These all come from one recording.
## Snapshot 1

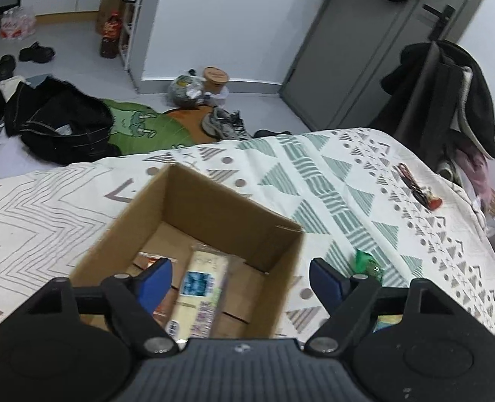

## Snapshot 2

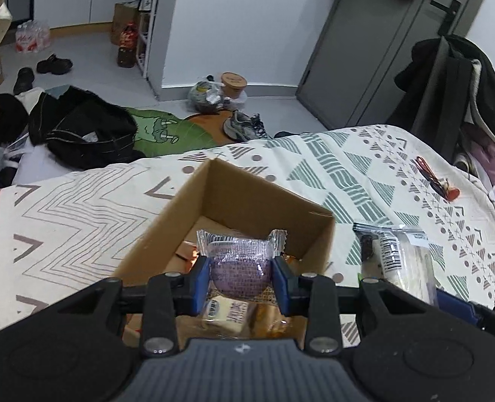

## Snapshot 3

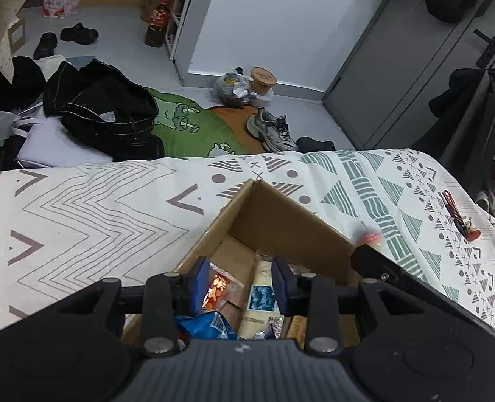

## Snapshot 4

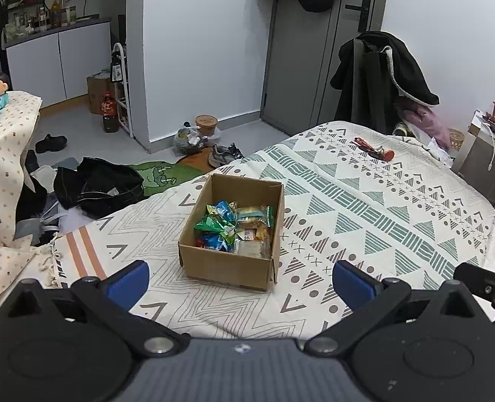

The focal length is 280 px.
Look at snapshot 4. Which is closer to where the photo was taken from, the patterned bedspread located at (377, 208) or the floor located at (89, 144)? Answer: patterned bedspread
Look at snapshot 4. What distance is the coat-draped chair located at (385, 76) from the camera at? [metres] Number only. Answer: 0.993
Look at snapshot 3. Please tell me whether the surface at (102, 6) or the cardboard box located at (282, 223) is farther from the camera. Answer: surface at (102, 6)
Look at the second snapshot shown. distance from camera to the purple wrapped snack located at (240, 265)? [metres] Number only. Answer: 0.145
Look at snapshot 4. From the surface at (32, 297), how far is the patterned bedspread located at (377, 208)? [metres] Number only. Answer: 0.731
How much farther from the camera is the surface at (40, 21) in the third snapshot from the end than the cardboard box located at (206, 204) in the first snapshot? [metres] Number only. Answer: 0.997
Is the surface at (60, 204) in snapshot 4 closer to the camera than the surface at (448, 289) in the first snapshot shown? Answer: No.
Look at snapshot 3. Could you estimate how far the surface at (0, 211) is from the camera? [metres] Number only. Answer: 0.220
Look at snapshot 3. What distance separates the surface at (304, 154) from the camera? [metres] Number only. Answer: 0.474
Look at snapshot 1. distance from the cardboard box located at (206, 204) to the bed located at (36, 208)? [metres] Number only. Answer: 0.210
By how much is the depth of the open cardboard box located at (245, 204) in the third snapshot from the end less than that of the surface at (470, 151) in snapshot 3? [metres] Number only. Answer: 0.340
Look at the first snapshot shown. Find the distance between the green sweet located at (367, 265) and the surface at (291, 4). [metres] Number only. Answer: 1.437
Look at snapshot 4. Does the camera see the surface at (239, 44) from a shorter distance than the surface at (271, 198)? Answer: No.
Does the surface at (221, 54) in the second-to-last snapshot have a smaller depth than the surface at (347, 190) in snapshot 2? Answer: No.
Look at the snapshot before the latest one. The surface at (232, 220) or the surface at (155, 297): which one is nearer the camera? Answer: surface at (155, 297)
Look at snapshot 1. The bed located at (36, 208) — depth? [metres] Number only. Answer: 0.267
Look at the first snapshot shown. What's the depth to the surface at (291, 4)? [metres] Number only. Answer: 1.234
